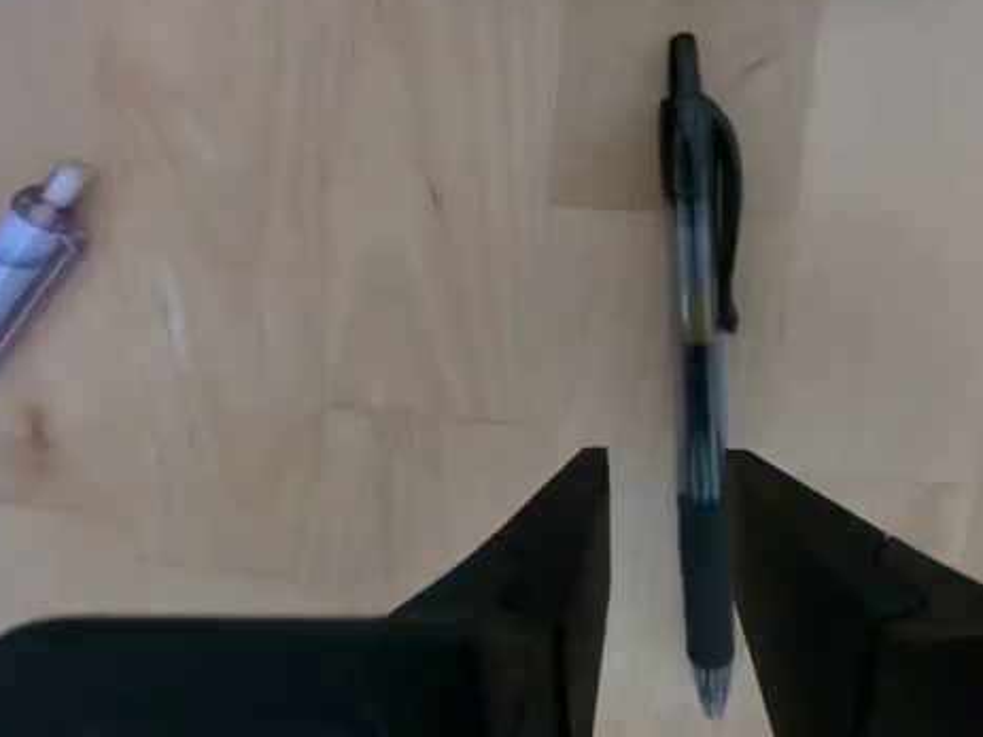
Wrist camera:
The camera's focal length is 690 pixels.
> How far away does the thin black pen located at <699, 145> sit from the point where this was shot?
130 mm
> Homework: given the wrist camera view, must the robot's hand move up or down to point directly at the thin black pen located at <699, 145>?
Up
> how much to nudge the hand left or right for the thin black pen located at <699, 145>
9 mm to the right
